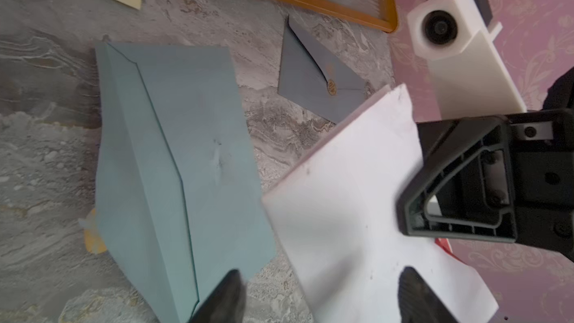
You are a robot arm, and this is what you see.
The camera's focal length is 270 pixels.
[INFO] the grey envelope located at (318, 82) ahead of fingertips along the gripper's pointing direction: 336 mm.
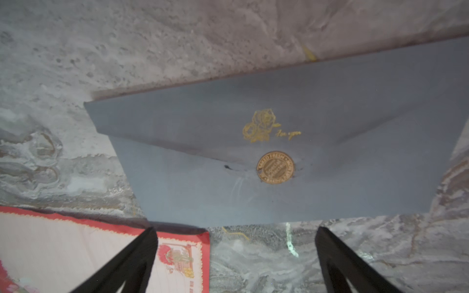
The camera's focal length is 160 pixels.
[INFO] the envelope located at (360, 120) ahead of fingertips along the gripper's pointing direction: 31 mm.
